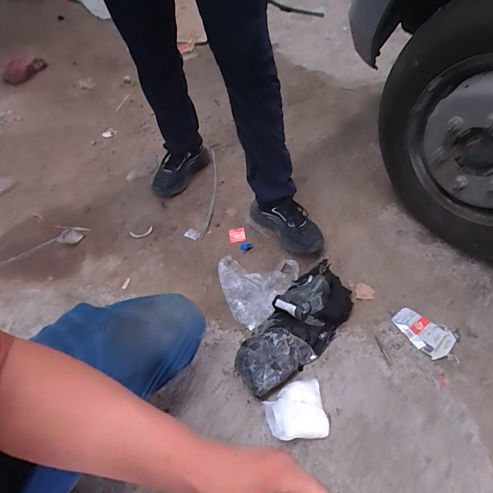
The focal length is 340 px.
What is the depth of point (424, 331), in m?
0.805
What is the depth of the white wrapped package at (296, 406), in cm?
68.8
